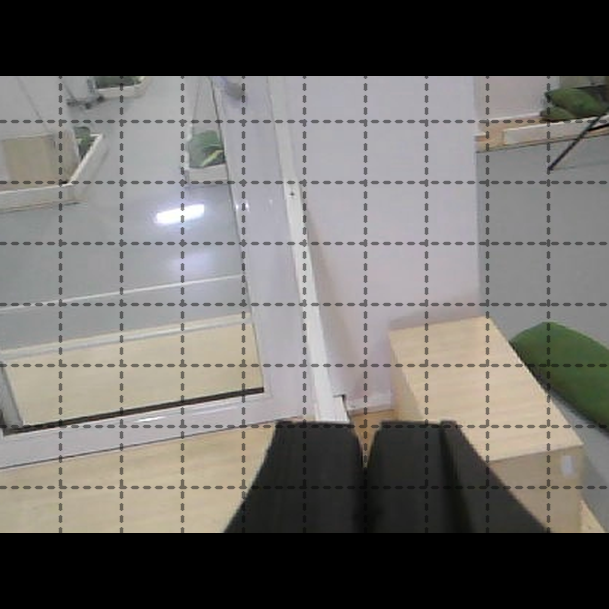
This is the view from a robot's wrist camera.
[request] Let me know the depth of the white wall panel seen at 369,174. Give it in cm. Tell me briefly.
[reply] 149cm, roughly.
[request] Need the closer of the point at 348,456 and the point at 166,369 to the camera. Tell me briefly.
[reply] Going with the point at 348,456.
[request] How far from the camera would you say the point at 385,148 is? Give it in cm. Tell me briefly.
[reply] Estimated at 148cm.
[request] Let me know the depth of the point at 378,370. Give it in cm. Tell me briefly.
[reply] Around 169cm.
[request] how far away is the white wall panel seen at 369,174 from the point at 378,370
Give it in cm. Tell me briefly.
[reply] Looks like 47cm.
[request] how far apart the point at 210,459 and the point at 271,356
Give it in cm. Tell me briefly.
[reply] Best guess: 26cm.
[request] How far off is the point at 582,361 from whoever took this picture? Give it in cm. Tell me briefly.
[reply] Its depth is about 169cm.
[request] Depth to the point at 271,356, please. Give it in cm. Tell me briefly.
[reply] The point at 271,356 sits about 164cm away.
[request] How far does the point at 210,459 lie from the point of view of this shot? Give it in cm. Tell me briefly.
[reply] Its depth is about 162cm.
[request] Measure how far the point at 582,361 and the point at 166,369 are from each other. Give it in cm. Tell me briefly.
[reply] roughly 97cm
